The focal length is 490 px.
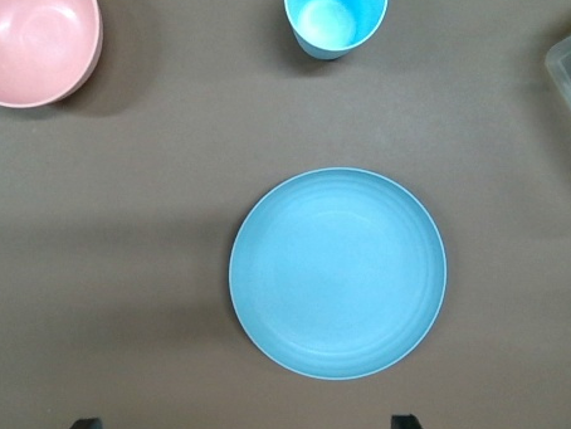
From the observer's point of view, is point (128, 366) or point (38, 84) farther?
point (128, 366)

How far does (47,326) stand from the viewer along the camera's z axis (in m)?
0.47

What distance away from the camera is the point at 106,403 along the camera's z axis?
18.72 inches

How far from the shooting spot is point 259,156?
1.500 ft

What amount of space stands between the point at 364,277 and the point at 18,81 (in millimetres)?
359

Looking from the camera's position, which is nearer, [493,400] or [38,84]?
[38,84]

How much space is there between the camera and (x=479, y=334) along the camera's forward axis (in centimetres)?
47.2

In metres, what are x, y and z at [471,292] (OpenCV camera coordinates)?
(0.180, 0.076, 0.469)

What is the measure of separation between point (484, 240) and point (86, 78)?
0.39 meters

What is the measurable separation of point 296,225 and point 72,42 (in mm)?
258

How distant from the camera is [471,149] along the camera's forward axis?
45.7cm

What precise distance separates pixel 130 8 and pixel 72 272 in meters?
0.25

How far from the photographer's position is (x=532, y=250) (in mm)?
465

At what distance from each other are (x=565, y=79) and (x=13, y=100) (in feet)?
1.54

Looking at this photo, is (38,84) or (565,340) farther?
(565,340)

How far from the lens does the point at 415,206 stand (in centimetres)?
45.0

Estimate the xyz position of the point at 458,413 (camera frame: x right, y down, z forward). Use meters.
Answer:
(0.175, 0.201, 0.479)

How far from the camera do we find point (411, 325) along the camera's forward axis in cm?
46.3

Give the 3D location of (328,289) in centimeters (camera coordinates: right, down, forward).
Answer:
(4.2, 7.3, 46.5)

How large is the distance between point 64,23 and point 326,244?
1.004 ft

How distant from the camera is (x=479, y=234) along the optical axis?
464mm
